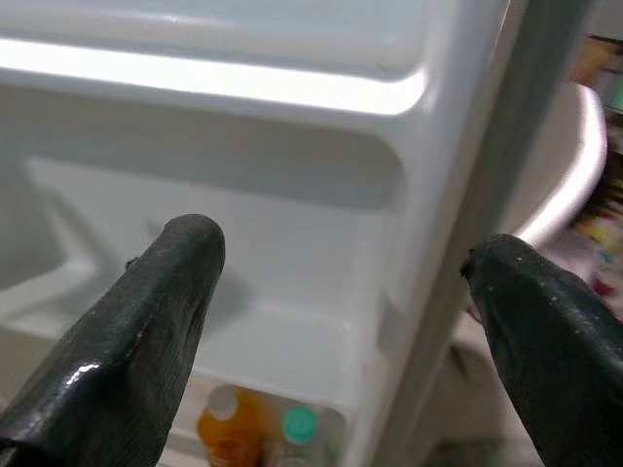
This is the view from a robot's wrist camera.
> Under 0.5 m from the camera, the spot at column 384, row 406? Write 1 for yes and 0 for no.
1
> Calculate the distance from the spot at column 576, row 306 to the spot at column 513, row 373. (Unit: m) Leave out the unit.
0.021
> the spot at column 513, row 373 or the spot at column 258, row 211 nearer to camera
spot at column 513, row 373
